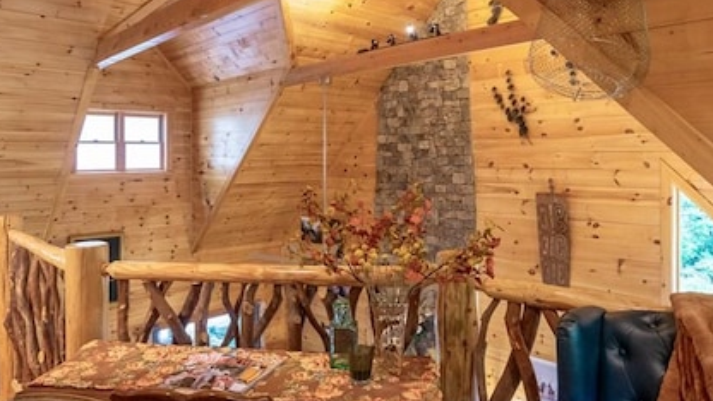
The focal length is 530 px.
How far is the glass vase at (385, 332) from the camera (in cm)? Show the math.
Edges: (369, 287), (376, 371)
Real size ≈ 29.5 cm
Size in pixels = √((376 - 369)² + (371 - 287)²) = 84 px
Depth = focal length × real size / size in pixels = 530 × 29.5 / 84 = 186.1 cm
